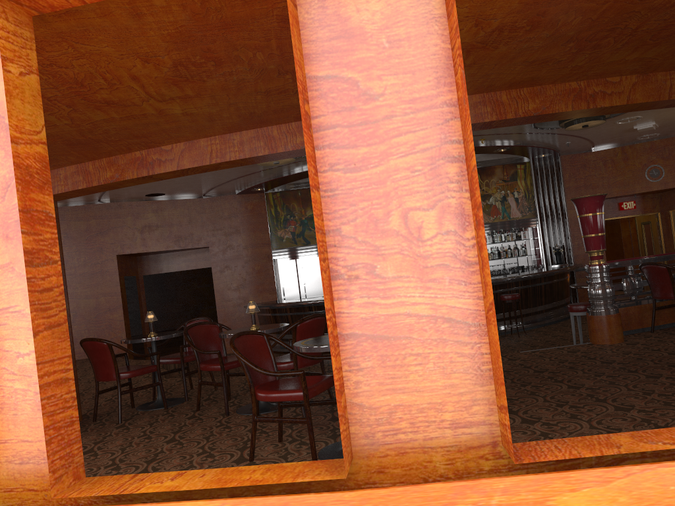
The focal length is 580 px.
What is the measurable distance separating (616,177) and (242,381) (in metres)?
10.4

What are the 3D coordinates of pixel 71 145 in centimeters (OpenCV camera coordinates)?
(-186, -81, 409)

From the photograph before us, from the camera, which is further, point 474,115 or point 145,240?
point 145,240

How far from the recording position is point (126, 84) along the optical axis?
120 inches

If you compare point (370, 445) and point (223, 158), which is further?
point (223, 158)

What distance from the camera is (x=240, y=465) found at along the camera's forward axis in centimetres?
370

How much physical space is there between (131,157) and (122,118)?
94 centimetres

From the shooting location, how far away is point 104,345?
538 cm

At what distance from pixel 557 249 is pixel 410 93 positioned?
12.6m

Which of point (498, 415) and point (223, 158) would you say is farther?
point (223, 158)

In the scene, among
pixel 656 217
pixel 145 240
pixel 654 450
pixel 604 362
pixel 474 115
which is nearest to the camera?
pixel 654 450

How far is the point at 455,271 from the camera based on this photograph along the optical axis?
5.36 feet

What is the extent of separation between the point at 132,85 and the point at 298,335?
2.41 m

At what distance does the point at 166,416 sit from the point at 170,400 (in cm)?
66

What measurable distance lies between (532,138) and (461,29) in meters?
8.91

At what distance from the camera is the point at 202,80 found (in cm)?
313

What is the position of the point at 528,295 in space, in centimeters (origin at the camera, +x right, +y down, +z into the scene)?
(368, 66, 1123)

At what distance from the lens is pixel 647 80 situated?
4.08 metres

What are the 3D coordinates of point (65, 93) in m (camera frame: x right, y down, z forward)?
(-1.43, -0.88, 3.07)

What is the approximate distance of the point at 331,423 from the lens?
14.6ft

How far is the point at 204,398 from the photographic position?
607cm

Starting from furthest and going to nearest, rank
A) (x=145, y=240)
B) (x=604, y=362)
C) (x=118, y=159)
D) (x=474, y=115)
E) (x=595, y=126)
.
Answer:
(x=145, y=240) > (x=595, y=126) > (x=604, y=362) > (x=118, y=159) > (x=474, y=115)

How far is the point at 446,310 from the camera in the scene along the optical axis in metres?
1.64
